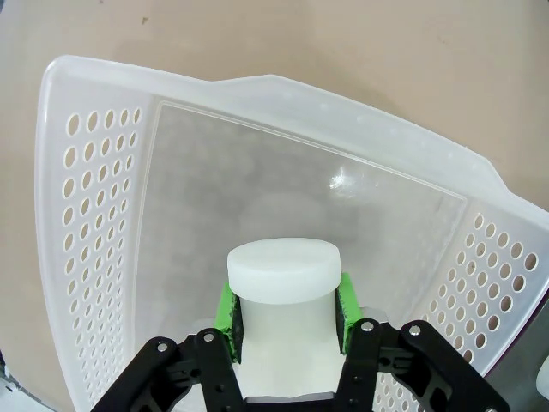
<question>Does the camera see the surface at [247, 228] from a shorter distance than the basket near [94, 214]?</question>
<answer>nope</answer>
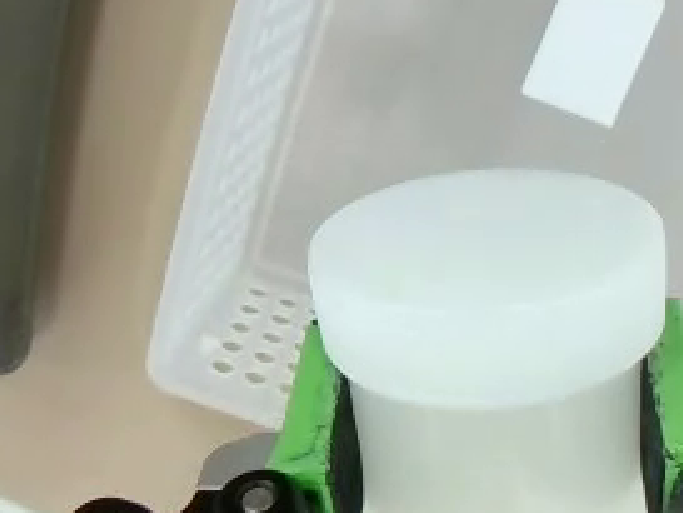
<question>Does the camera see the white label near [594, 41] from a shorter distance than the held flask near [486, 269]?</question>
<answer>nope</answer>
